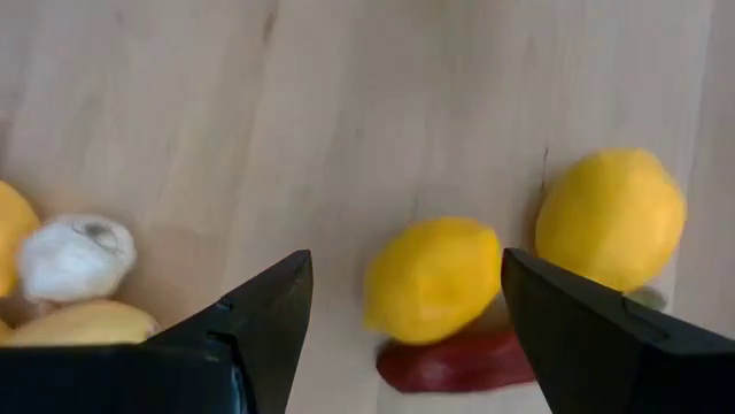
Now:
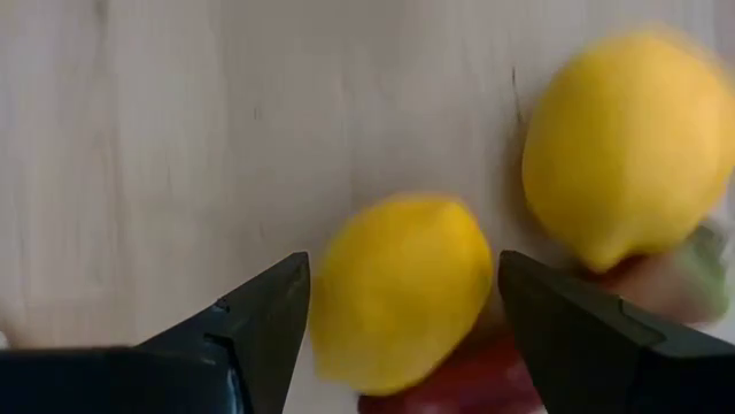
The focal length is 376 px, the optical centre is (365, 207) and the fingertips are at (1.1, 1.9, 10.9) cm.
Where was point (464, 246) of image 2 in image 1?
[488, 260]
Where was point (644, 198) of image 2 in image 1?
[612, 260]
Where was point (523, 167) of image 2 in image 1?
[537, 222]
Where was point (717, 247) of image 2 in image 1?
[659, 306]
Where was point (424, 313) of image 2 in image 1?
[450, 298]
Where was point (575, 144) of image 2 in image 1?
[576, 213]
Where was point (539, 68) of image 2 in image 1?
[569, 151]
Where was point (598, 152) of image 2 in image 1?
[589, 223]
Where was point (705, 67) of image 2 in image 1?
[668, 186]
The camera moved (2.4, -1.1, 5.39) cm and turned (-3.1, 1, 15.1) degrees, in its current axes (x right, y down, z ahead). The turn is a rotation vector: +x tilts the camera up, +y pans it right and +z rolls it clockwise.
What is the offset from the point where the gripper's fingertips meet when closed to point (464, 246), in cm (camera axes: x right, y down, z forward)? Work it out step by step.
Match in image 1: (488, 260)
Lens distortion: small
Without the rotation = (488, 260) rotated by (3.1, -1, -15.1) degrees = (487, 207)
Shift in y = 207 − 246 = -39 px
Pixels from centre = 207 − 207 = 0 px
Depth = (focal length × move down − pixels from centre × move ahead) / shift = (376 × (-1.1) − 0 × 5.39) / (-39) = (-413.6 − 0) / (-39) = -413.6 / (-39) = 10.6 cm
Right of the camera = (x − centre x) × depth / focal length = (464 − 365) × 10.6 / 376 = 2.8 cm
Down from the camera = (y − centre y) × depth / focal length = (246 − 207) × 10.6 / 376 = 1.1 cm
Offset = (right, down, depth) − fingertips = (2.8, 1.1, 10.6) − (1.1, 1.9, 10.9) = (1.7, -0.8, -0.3) cm
Between the fingers? yes
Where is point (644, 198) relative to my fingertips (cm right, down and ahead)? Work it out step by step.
Match in image 1: (612, 260)
Lens distortion: small
Without the rotation = (612, 260) rotated by (3.1, -1, -15.1) degrees = (605, 175)
Shift in x = 605 − 644 = -39 px
Pixels from centre = 605 − 365 = 240 px
Depth = (focal length × move right − pixels from centre × move ahead) / shift = (376 × 2.4 − 240 × 5.39) / (-39) = (902.4 − 1293.6) / (-39) = -391.2 / (-39) = 10.0 cm
Right of the camera = (x − centre x) × depth / focal length = (644 − 365) × 10.0 / 376 = 7.4 cm
Down from the camera = (y − centre y) × depth / focal length = (198 − 207) × 10.0 / 376 = -0.2 cm
Offset = (right, down, depth) − fingertips = (7.4, -0.2, 10.0) − (1.1, 1.9, 10.9) = (6.3, -2.1, -0.9) cm
Between the fingers? no
